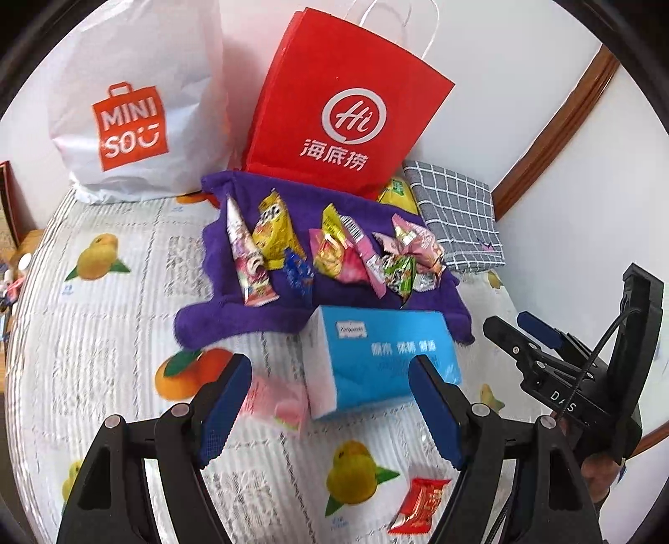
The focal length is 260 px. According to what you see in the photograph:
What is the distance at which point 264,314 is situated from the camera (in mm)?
212

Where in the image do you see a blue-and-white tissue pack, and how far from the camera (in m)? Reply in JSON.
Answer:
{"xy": [376, 359], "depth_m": 0.203}

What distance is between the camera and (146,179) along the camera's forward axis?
0.23 meters

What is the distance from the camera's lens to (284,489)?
6.45 inches

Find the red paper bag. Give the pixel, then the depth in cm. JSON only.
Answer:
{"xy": [347, 125], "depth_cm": 28.0}

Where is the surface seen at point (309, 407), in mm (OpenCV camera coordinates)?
(-19, 106, 217)

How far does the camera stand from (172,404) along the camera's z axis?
0.547ft

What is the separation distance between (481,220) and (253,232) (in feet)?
1.81

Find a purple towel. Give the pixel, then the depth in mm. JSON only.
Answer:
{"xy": [234, 318], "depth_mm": 202}

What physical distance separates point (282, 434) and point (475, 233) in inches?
22.43

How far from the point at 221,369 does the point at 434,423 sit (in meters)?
0.18

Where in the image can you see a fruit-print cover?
(105, 334)

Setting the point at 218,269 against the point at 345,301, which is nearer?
the point at 218,269

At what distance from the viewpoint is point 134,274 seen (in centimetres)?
20.7

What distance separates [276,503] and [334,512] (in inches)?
2.05

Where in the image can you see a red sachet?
(419, 504)

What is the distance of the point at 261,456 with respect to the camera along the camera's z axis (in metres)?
0.17

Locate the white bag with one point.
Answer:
(134, 125)

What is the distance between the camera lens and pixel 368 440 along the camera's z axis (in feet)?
0.72

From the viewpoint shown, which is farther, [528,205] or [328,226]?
[528,205]

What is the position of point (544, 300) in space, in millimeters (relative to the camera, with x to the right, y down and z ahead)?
(605, 27, 540)

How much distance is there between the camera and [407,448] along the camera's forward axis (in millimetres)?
227

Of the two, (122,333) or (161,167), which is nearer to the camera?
(122,333)
